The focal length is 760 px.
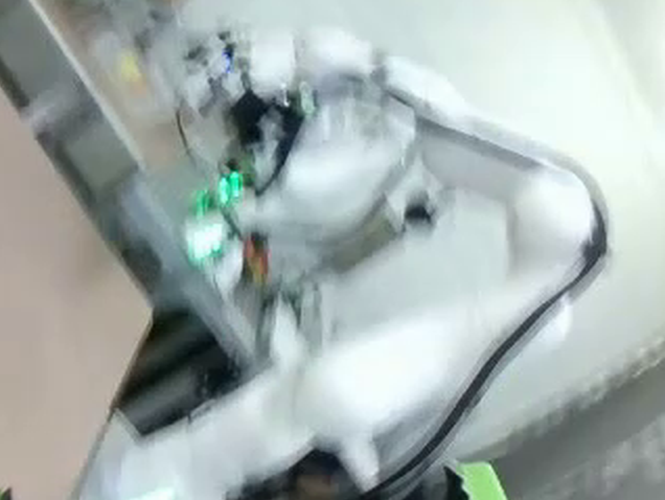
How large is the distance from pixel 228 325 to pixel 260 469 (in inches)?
35.97

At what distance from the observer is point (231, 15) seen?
10.479 ft

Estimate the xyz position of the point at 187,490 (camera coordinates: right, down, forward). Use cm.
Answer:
(-17.7, 30.1, 90.3)

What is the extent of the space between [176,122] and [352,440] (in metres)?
1.539

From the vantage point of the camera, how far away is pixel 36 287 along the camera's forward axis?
75.1 centimetres

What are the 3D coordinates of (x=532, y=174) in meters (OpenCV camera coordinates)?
(0.238, -0.089, 0.879)

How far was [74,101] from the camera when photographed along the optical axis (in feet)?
5.497

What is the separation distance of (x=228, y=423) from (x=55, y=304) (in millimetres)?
270

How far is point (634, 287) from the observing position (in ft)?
11.226

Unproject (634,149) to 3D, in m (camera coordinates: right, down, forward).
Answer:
(1.405, -0.466, 3.313)

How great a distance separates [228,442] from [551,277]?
0.432 m

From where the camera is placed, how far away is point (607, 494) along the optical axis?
284.1 centimetres

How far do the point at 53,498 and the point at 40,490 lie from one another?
0.60 inches

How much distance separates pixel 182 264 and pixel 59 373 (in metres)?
1.081

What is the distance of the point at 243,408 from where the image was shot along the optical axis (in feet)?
2.994

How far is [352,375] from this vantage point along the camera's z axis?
2.791 ft

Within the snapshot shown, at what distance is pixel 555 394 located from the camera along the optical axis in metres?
3.514

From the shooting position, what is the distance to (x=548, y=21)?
3.218 meters
